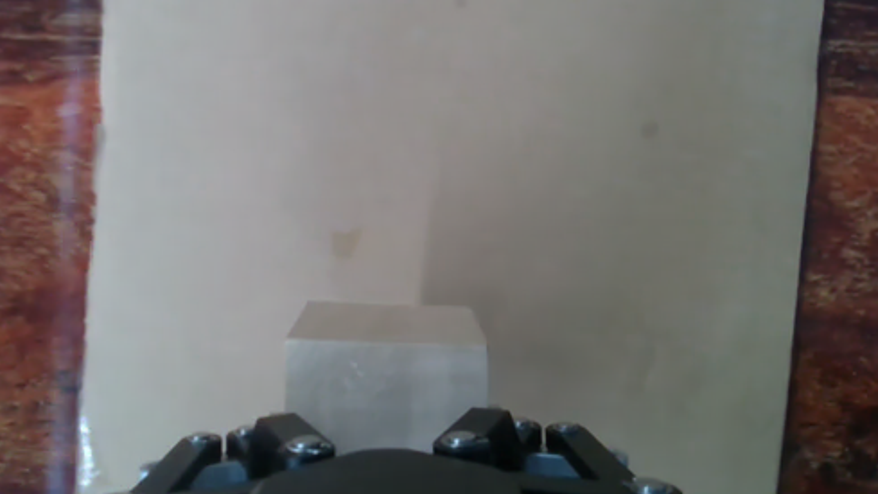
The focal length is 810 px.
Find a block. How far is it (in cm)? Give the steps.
Pixel: (386, 363)
Edge pixels: (286, 377), (487, 377)
Size in pixels = 487 - 286 = 201 px
Physical size ≈ 4.5 cm
Depth = focal length × physical size / size in pixels = 810 × 4.5 / 201 = 18.1 cm
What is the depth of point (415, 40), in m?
0.329
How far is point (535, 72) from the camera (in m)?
0.329
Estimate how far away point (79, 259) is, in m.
0.341
